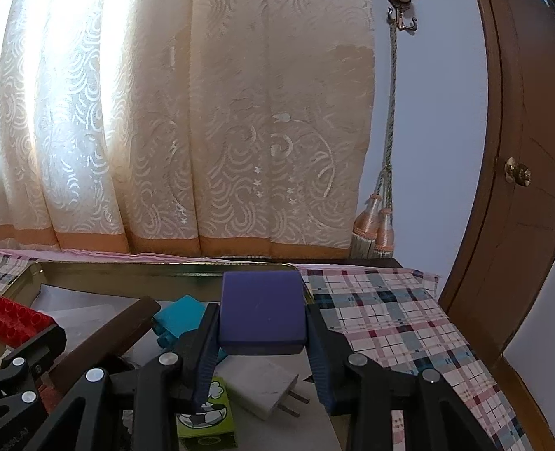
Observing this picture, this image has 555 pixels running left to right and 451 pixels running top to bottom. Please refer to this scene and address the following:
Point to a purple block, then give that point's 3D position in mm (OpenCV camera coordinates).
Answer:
[261, 311], at (-7, 39, 110)

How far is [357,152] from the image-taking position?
0.287 m

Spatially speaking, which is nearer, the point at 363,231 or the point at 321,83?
the point at 321,83

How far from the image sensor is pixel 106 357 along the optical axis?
10.6 cm

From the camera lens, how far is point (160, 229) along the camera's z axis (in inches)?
11.86

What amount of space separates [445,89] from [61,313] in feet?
2.050

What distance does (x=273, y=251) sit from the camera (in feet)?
1.107

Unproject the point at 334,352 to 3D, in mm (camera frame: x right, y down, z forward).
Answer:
(21, 45, 81)

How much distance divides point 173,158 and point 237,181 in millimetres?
80

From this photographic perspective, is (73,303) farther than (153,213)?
No

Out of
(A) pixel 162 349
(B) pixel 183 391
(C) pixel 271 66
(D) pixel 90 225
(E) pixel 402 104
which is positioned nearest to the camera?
(B) pixel 183 391

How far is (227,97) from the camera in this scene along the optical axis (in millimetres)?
241

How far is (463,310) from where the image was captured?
1.792 ft

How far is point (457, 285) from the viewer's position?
20.10 inches

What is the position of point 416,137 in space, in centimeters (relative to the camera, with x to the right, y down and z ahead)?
(22.7, -14.6, 34.9)

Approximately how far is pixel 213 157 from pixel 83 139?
16.8 centimetres

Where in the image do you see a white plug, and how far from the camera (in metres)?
(261, 385), 0.133 metres

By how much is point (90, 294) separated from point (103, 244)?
115mm

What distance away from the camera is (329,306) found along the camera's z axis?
256 mm

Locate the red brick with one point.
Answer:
(16, 320)
